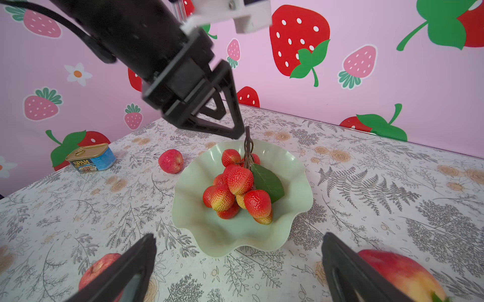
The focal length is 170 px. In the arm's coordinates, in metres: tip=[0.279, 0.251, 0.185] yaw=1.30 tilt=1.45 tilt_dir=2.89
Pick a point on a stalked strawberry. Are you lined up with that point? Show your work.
Stalked strawberry: pixel (240, 181)
Going straight down, the gripper lands: below the image
Error right in the image ≈ -0.006 m
Error up in the image ≈ 0.127 m
Image right, in the arm's axes = (cos(yaw), sin(yaw)) = (cos(1.30), sin(1.30)) = (0.267, 0.964)
Image up, in the arm's axes = (-sin(yaw), cos(yaw)) = (-0.964, 0.267)
Move = error right × image right + error up × image up = -0.006 × (0.267, 0.964) + 0.127 × (-0.964, 0.267) = (-0.124, 0.028) m
Goal = tip + move = (0.279, 0.251) + (-0.124, 0.028) = (0.155, 0.279) m
Distance to move = √((-0.124)² + 0.028²) = 0.127 m
Lined up (within 0.02 m)? 0.127 ≥ 0.02, so no
